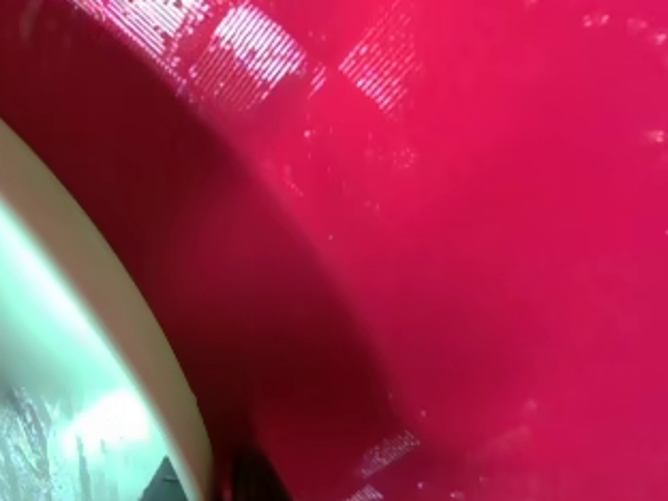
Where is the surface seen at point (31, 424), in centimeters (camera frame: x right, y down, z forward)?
(-4.6, 2.7, 10.1)

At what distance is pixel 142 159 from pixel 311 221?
0.072 ft

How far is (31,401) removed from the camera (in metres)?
0.10

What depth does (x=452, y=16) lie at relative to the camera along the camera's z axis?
0.213 ft

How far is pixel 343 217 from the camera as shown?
0.08 meters

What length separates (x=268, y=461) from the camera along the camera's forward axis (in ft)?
0.29

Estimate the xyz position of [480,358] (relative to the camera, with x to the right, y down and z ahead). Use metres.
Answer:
(0.015, 0.012, 0.080)

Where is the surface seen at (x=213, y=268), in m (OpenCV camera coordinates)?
(-0.015, 0.002, 0.085)

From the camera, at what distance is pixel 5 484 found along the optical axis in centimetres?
10.6

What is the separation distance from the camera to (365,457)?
9.0 cm

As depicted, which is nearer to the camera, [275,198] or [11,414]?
[275,198]

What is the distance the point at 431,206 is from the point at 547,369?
0.070 ft

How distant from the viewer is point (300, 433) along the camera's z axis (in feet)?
0.30

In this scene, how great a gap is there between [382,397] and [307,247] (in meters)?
0.02

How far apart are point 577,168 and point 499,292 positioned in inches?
0.59

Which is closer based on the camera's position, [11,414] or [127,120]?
[127,120]

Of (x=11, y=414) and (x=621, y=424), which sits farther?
(x=11, y=414)

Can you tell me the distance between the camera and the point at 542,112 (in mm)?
67

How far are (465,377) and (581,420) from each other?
0.01 metres

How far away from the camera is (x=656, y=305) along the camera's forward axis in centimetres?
7.2

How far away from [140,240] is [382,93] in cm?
3.6
